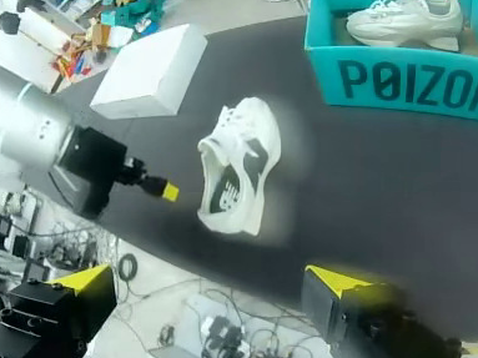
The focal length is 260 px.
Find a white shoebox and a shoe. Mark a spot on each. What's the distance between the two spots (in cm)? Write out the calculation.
White shoebox: pixel (150, 75), depth ≈ 70.0 cm
Shoe: pixel (241, 150), depth ≈ 46.5 cm
Difference across the image ≈ 33.2 cm
Depth difference = 70.0 - 46.5 = 23.5 cm
Distance = √(difference across the image² + depth difference²) = √(33.2² + 23.5²) = 40.7 cm
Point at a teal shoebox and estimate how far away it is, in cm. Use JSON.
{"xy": [416, 79], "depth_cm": 30.9}
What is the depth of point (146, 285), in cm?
154.0
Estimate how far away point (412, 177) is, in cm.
35.4
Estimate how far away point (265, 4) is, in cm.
192.1
